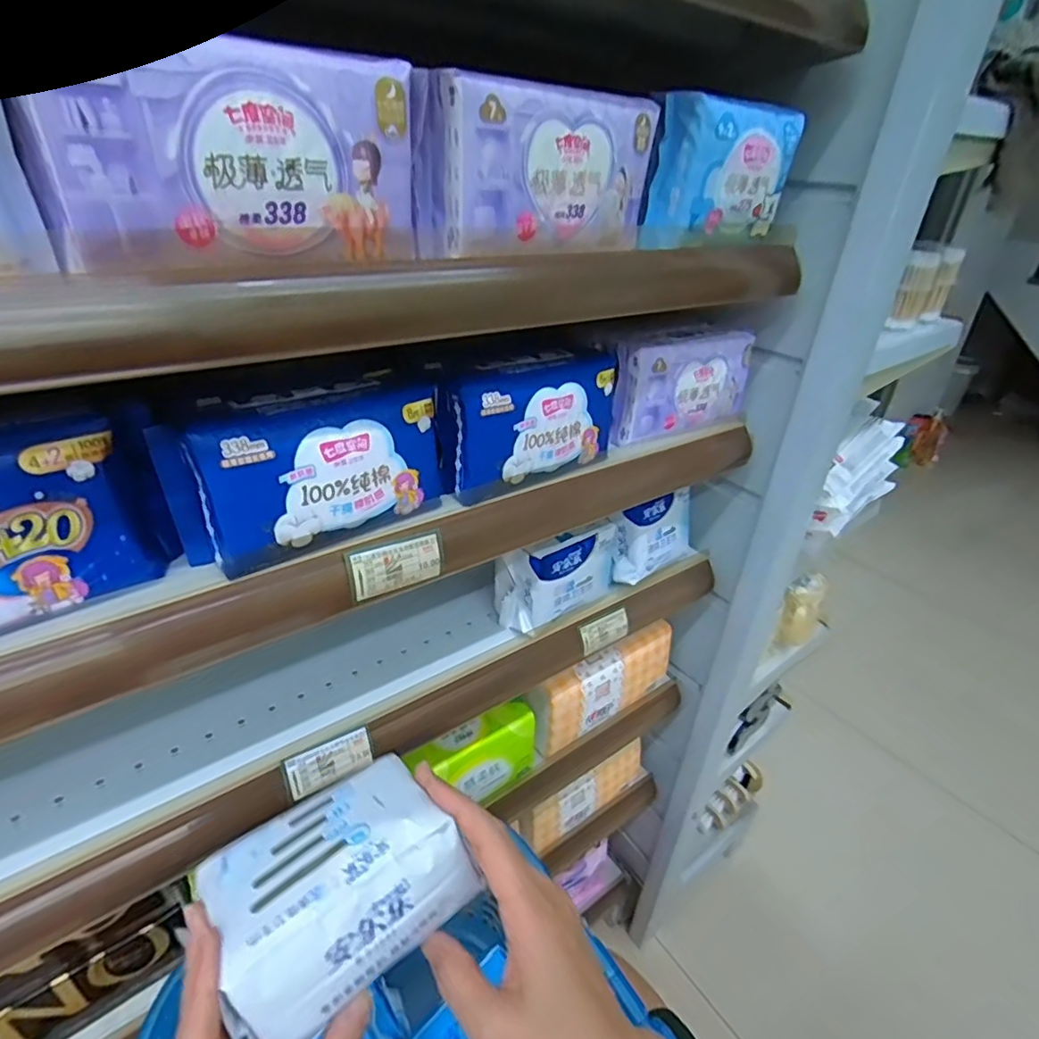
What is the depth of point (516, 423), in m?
0.408
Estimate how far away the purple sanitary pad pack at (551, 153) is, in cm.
34.2
